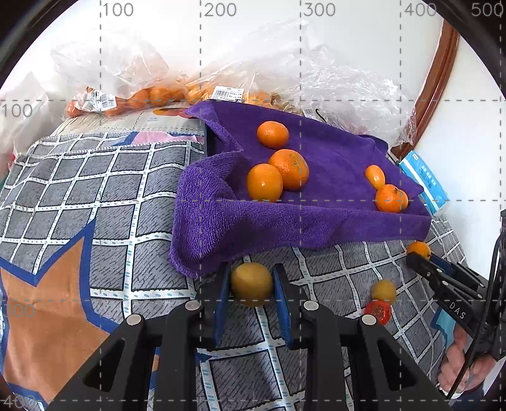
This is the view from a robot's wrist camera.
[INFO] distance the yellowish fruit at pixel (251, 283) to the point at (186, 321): 4.5cm
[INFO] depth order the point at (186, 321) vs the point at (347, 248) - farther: the point at (347, 248)
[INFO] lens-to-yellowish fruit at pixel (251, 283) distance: 10.3cm
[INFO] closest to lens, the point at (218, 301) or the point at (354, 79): the point at (218, 301)
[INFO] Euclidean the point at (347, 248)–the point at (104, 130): 33.1cm
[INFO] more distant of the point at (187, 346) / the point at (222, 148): the point at (222, 148)
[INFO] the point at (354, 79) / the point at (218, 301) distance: 40.3cm
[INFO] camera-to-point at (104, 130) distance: 19.3cm
